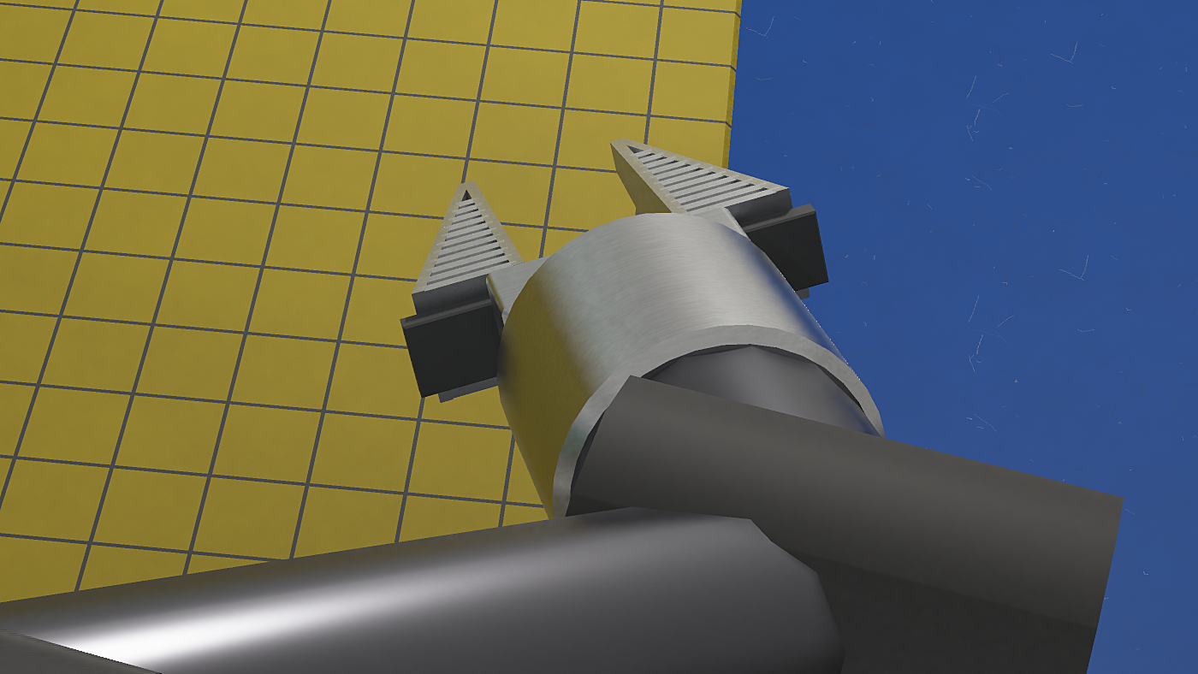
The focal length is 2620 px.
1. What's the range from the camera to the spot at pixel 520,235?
From the viewpoint of this photo, the spot at pixel 520,235 is 82.6cm away.
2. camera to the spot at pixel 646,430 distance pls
Seen from the camera, the spot at pixel 646,430 lies at a depth of 46.4cm.
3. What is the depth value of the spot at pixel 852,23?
The distance from the camera to the spot at pixel 852,23 comes out to 201.7cm.
